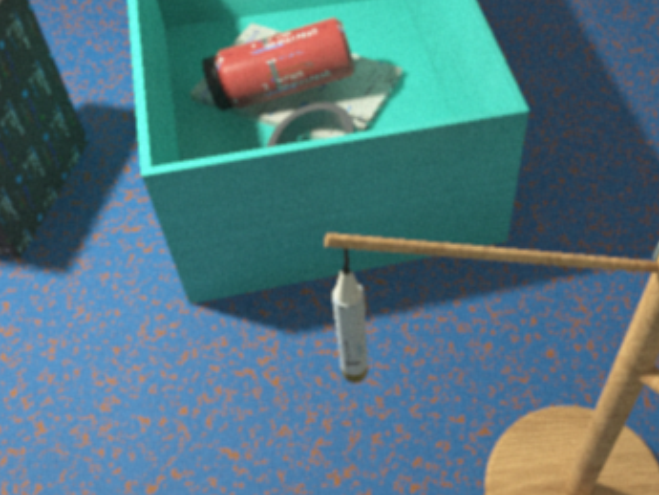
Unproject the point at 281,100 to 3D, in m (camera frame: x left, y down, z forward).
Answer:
(0.050, -0.157, 0.897)

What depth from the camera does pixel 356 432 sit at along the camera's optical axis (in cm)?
67.1

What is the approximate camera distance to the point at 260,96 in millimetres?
860

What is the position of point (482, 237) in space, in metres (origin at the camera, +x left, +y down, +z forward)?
(-0.144, -0.009, 0.765)

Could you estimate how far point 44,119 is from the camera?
805 millimetres

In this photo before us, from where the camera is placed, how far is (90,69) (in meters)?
0.962

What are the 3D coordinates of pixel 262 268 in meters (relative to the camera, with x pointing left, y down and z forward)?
(0.058, 0.019, 0.739)

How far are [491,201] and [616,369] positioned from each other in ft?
0.936

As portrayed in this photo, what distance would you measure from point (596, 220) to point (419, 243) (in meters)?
0.474

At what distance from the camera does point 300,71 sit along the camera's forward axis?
2.771ft

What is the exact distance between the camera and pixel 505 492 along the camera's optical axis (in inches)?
24.24

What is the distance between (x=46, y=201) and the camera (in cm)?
83.0

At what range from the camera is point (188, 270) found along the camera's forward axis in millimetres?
722

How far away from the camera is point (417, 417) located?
0.674 meters
